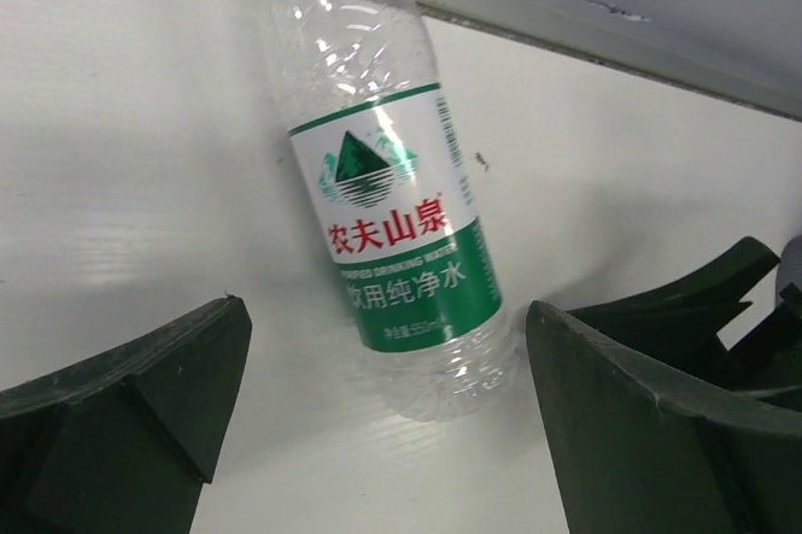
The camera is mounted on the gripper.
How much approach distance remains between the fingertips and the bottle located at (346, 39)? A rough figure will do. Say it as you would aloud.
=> ninety millimetres
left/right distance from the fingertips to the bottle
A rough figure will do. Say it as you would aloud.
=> left: fifteen millimetres
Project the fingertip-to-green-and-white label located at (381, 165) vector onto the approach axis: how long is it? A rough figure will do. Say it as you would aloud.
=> fifty-six millimetres
